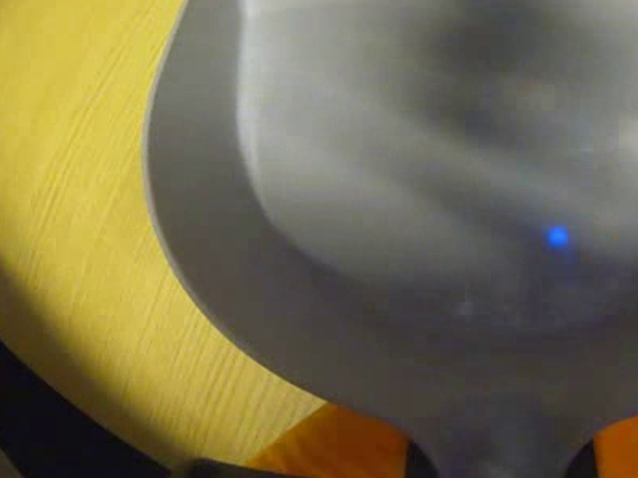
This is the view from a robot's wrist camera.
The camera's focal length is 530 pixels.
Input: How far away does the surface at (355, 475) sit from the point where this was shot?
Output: The range from the camera to the surface at (355, 475) is 9.3 centimetres.
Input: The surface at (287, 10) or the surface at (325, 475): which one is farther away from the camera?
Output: When the surface at (287, 10) and the surface at (325, 475) are compared by camera distance, the farther is the surface at (287, 10).
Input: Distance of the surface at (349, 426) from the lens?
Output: Measured from the camera, the surface at (349, 426) is 11.2 centimetres away.
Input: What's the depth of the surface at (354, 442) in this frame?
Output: Judging by eye, the surface at (354, 442) is 10.5 centimetres from the camera.
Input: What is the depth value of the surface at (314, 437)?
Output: From where the picture was taken, the surface at (314, 437) is about 10.9 centimetres away.
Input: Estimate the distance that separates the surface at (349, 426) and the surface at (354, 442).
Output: The vector from the surface at (349, 426) to the surface at (354, 442) has a length of 0.7 centimetres.
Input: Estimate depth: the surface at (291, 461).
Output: The image puts the surface at (291, 461) at a depth of 10.0 centimetres.
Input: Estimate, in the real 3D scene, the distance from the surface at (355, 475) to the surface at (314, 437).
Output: As the crow flies, the surface at (355, 475) to the surface at (314, 437) is 1.8 centimetres.
